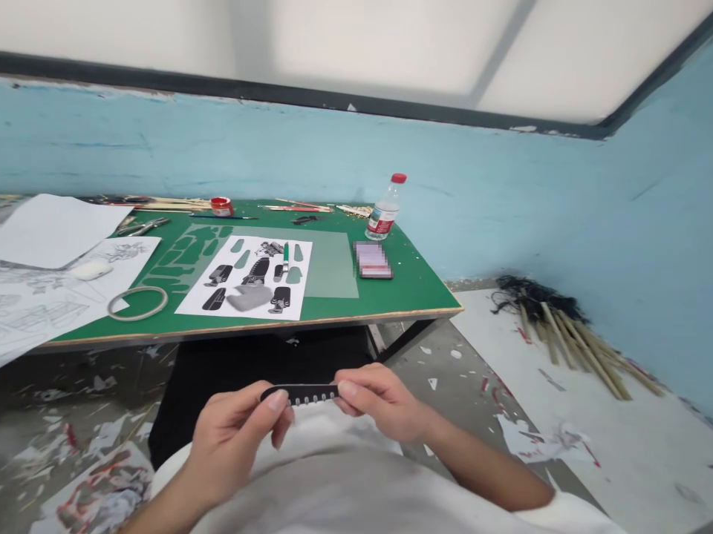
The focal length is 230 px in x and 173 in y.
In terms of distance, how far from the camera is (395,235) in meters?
0.700

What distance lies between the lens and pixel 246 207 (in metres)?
0.688

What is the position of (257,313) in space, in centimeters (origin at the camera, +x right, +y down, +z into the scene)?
(-17.7, 10.9, 40.0)

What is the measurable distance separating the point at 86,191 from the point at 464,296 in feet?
6.201

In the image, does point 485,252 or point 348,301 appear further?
point 485,252

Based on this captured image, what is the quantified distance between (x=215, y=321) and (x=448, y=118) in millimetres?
947

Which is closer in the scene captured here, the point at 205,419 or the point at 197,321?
the point at 205,419

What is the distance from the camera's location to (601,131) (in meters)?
0.900

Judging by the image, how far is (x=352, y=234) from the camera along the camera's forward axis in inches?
26.42

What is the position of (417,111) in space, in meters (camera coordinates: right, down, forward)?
(0.173, -0.590, 0.686)

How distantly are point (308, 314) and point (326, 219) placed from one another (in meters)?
0.431

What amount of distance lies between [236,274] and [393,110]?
0.724 metres

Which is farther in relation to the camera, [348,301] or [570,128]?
[570,128]

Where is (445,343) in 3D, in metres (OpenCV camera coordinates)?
(0.449, 0.519, 1.255)

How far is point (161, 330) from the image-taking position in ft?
1.141

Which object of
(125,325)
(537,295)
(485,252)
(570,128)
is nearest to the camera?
(125,325)

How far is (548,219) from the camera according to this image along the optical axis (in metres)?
1.218

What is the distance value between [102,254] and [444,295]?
742 mm

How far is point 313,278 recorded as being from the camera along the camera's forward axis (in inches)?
19.49

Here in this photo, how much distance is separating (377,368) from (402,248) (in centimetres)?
46.6

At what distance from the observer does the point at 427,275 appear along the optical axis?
1.869ft

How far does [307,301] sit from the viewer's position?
44.3cm

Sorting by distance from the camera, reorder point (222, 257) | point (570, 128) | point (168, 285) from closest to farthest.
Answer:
point (168, 285)
point (222, 257)
point (570, 128)
